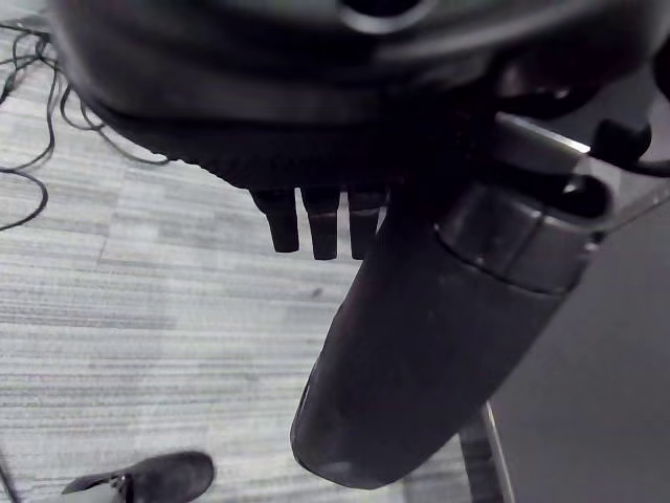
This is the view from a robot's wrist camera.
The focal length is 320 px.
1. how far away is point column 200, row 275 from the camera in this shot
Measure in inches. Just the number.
24
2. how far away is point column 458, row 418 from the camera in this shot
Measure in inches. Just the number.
3
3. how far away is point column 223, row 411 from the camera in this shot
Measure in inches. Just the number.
22
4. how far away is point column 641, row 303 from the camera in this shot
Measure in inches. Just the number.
11
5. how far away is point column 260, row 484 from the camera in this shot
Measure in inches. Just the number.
21
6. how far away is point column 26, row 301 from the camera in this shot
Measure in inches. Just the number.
20
